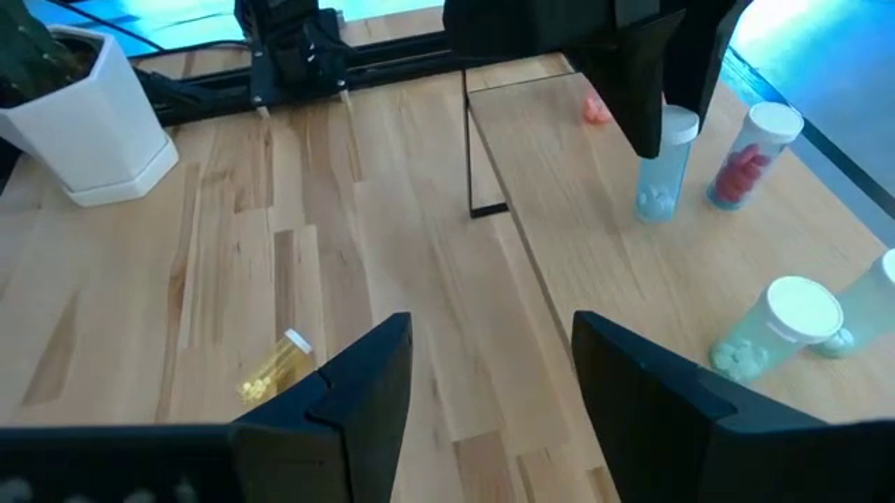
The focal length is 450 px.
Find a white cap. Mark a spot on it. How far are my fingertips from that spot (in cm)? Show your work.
Where the fingertips would meet: pixel (500, 328), depth ≈ 10.9 cm
White cap: pixel (772, 118), depth ≈ 23.8 cm
Forward = object depth − fingertip depth = 23.8 − 10.9 = 12.9 cm
Right of the fingertips ≈ 15.7 cm
Down from the fingertips ≈ -8.9 cm
Straight-line distance = √(forward² + right² + down²) = √(12.9² + 15.7² + (-8.9)²) = 22.2 cm
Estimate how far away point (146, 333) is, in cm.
40.9
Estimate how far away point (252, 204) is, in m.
0.495
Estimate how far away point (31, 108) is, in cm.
39.3
